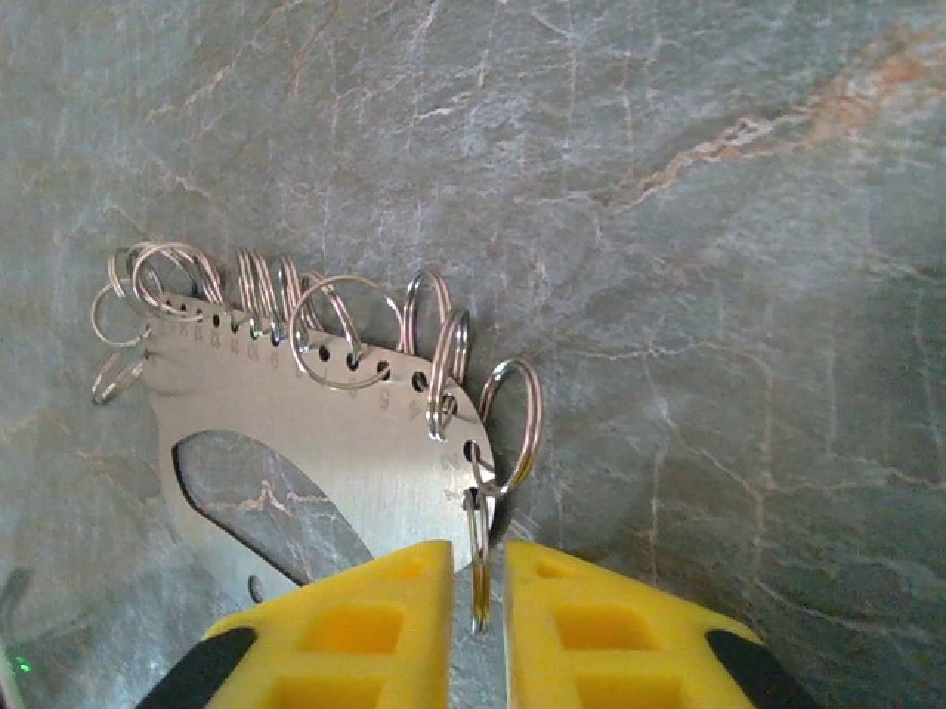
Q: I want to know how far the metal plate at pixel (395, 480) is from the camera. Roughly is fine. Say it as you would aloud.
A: twelve centimetres
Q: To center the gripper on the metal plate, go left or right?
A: left
